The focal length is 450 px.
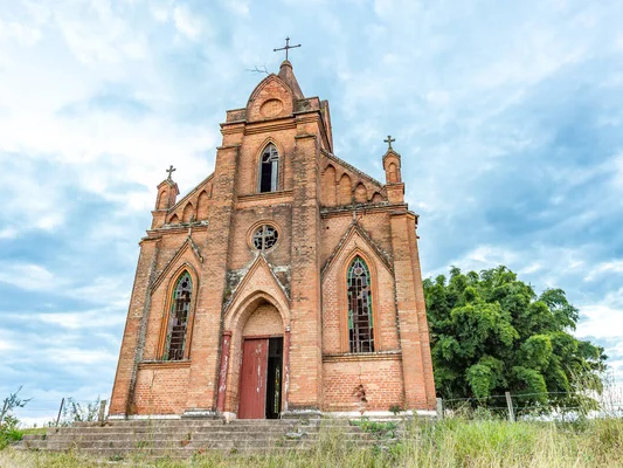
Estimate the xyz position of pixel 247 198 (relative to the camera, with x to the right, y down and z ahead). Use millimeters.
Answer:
(-2545, -1411, 17611)

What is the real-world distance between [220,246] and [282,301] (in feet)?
10.4

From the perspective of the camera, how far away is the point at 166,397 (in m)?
15.1

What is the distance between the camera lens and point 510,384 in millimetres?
20174

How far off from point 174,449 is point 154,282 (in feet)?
25.4

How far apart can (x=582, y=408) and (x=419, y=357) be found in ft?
21.7

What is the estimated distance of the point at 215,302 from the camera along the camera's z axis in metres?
15.4

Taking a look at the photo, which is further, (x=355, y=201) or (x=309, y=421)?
(x=355, y=201)

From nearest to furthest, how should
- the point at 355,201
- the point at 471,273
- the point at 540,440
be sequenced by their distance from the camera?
the point at 540,440 → the point at 355,201 → the point at 471,273

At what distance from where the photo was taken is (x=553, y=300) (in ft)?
80.6

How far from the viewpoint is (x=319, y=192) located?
57.4ft

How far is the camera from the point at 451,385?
20675 millimetres

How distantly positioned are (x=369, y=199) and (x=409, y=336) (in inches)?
222

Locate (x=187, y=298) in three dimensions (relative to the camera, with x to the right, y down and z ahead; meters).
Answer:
(-4.69, 2.45, 16.85)

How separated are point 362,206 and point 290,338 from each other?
227 inches

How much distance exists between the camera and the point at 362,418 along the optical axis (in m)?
13.5

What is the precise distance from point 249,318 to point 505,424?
909 centimetres

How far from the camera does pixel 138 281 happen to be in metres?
17.2

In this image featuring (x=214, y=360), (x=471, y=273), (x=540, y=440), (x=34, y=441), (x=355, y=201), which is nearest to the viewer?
(x=540, y=440)

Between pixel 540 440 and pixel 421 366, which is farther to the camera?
pixel 421 366

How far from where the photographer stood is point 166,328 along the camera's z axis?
16390mm

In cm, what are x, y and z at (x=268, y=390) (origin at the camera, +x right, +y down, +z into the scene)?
(-161, 578, 1655)

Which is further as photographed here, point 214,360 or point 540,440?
point 214,360
